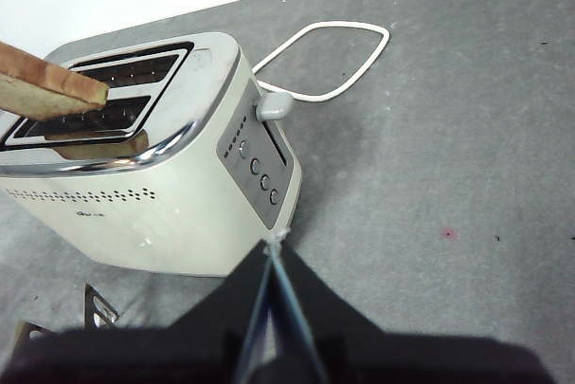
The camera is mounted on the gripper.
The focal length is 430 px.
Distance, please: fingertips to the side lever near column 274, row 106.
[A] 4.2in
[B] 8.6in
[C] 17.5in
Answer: [B] 8.6in
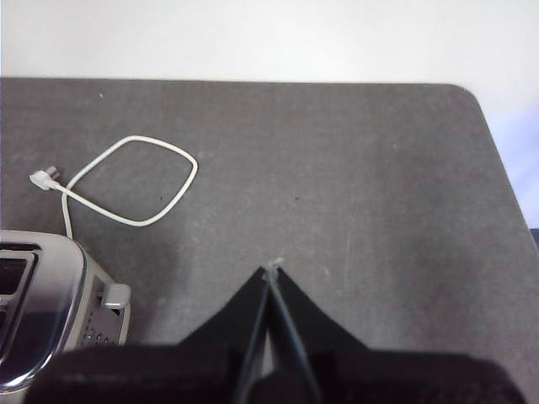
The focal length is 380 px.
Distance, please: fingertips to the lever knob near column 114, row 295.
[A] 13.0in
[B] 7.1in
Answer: [A] 13.0in
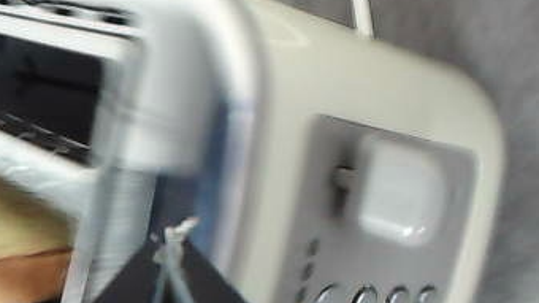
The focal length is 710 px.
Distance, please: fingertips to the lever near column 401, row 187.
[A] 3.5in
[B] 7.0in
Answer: [A] 3.5in
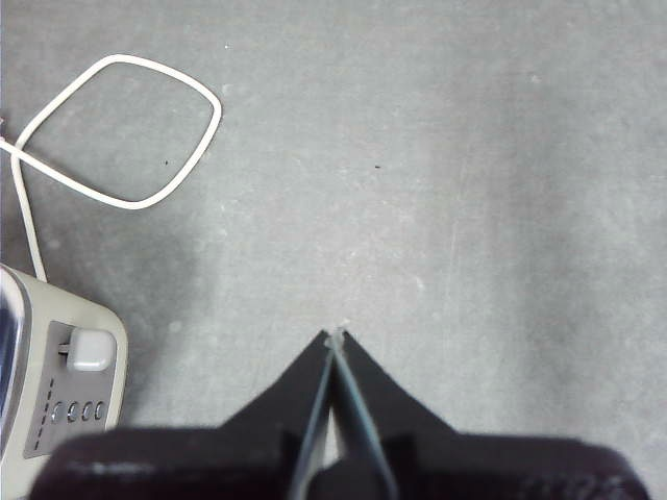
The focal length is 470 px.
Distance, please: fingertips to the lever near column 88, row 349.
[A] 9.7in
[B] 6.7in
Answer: [A] 9.7in
